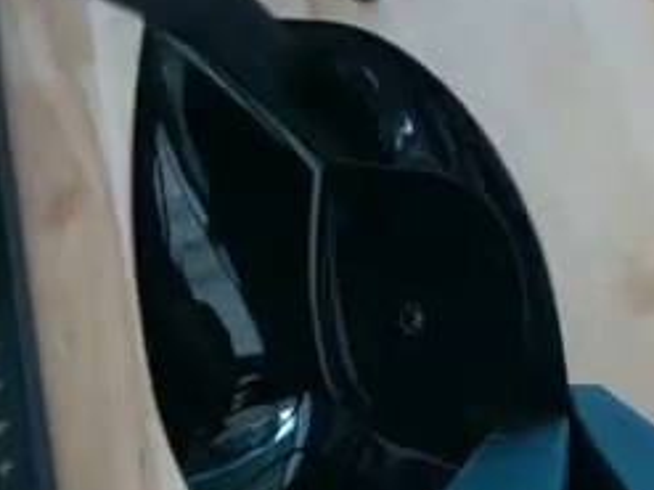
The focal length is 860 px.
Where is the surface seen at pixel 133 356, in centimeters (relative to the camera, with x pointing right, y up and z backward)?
(-7.2, -4.3, -35.1)

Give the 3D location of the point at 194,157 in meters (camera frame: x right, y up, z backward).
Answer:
(-0.018, 0.012, -0.132)

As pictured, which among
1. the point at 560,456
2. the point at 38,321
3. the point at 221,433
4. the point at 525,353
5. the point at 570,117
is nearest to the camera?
the point at 560,456

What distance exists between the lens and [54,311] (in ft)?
1.208

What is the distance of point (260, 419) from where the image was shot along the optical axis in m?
0.134

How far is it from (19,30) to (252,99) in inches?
13.42

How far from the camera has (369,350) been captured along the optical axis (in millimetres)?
124

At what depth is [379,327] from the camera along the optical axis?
0.122 m

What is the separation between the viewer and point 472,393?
0.113 metres

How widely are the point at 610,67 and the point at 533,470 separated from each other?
0.304m

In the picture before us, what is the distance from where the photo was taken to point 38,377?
1.163ft

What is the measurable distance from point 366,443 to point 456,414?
0.64 inches

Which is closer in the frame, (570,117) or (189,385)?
(189,385)

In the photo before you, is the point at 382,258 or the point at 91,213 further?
the point at 91,213

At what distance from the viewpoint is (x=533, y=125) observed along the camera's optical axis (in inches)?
13.67

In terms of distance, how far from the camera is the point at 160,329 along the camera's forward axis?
143 mm

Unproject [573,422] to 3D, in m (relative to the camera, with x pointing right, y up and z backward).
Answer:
(0.027, -0.020, -0.092)

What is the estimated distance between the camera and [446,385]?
11.6 centimetres

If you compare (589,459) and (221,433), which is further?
(221,433)

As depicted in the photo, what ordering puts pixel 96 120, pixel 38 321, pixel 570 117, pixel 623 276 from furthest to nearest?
pixel 96 120 > pixel 38 321 > pixel 570 117 > pixel 623 276

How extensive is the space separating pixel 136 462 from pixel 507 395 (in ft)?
0.822

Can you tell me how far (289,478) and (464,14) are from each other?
288 mm

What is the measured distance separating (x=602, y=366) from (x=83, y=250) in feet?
0.699
